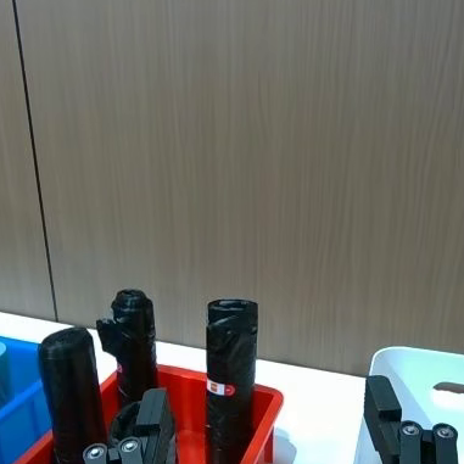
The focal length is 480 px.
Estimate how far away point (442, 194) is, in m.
0.52
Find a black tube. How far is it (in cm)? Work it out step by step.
Position in the image: (67, 358)
Edge pixels: (51, 427), (103, 422)
Size in the image = √((103 - 51)² + (427 - 422)²) = 52 px
Real size ≈ 3.9 cm
Depth = focal length · real size / size in the image = 480 · 3.9 / 52 = 36.0 cm
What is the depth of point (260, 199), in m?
0.59
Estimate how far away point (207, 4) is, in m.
0.54
